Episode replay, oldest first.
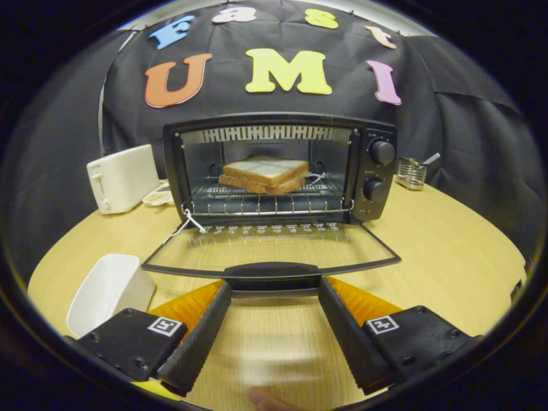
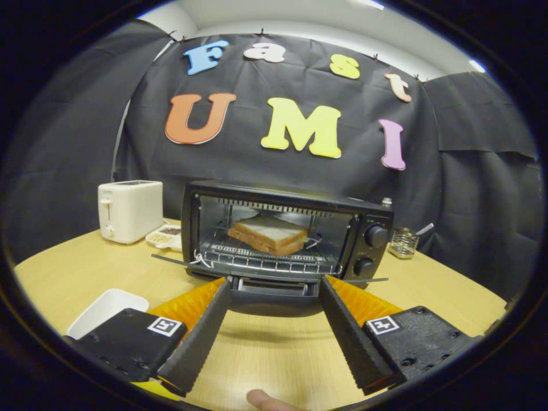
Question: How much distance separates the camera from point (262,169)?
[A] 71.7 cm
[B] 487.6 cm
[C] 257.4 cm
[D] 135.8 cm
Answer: [A]

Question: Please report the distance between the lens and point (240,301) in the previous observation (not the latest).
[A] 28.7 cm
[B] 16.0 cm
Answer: [B]

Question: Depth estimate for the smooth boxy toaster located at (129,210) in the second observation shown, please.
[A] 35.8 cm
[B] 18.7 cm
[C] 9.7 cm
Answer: [A]

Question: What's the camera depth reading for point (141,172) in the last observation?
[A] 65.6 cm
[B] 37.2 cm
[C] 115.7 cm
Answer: [A]

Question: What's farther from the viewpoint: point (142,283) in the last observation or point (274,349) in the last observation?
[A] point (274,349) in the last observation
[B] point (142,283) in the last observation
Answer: [B]

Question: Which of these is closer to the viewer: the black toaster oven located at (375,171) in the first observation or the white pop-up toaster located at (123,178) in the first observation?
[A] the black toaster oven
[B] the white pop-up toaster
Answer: [A]

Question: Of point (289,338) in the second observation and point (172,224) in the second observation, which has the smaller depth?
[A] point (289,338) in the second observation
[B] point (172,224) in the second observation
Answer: [A]

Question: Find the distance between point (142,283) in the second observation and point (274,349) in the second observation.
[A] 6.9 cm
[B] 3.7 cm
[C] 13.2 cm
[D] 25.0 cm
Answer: [D]

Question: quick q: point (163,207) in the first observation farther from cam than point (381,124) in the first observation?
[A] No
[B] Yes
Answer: [B]

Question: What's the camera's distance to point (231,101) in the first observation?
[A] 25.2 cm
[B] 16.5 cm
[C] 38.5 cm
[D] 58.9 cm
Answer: [D]

